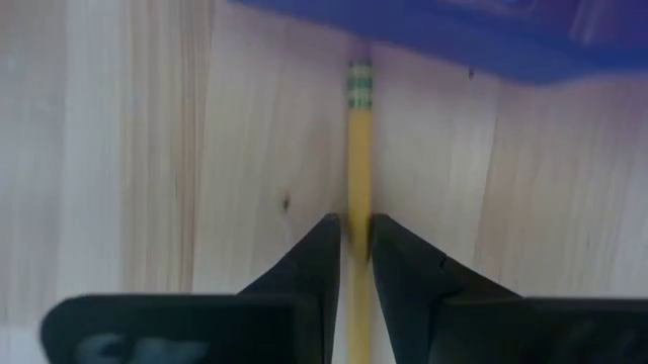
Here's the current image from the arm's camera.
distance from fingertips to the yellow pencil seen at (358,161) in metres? Looks like 0.029 meters.
